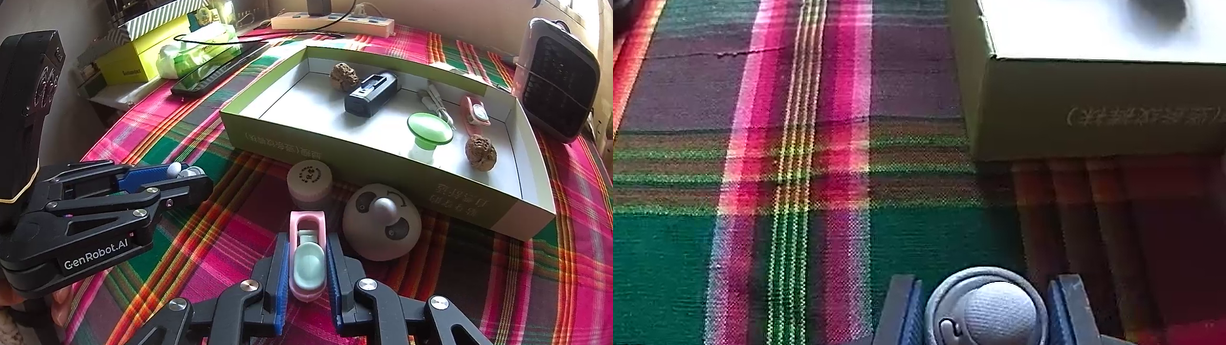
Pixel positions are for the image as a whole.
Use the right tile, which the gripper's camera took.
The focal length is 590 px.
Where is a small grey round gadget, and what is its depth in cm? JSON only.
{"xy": [986, 328], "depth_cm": 9.8}
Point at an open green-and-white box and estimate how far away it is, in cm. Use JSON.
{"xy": [1177, 95], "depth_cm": 14.0}
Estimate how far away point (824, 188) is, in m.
0.144
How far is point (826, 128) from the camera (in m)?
0.156
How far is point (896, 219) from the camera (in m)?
0.142
